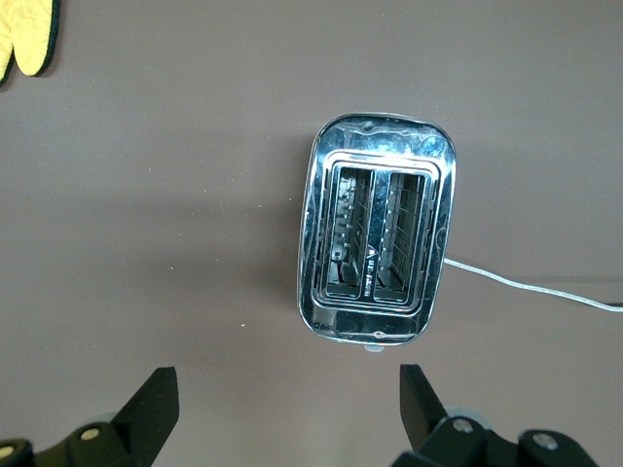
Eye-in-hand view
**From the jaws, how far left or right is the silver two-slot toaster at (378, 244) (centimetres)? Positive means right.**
8

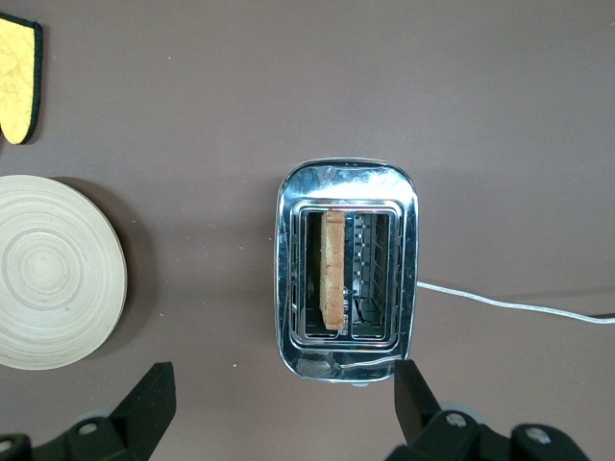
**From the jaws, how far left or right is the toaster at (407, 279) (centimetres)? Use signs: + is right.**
12

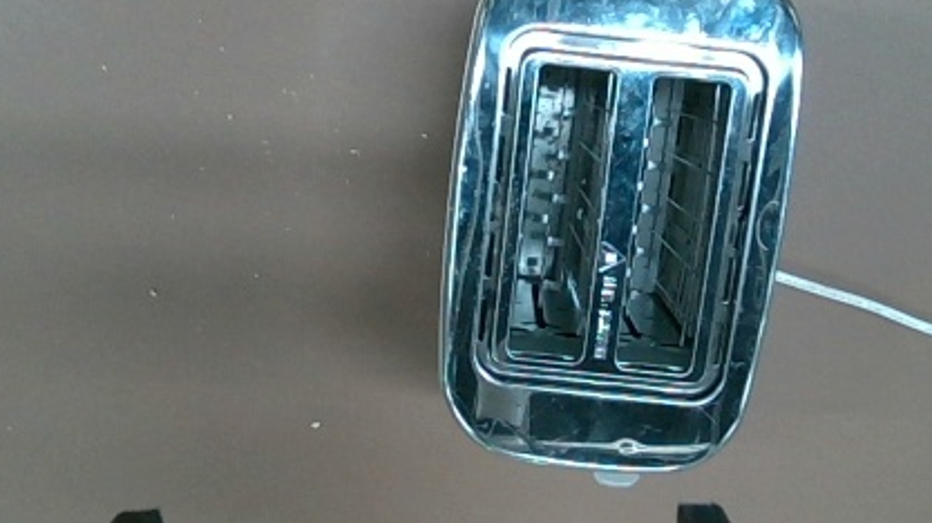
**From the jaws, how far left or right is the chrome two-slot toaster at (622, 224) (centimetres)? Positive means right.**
8

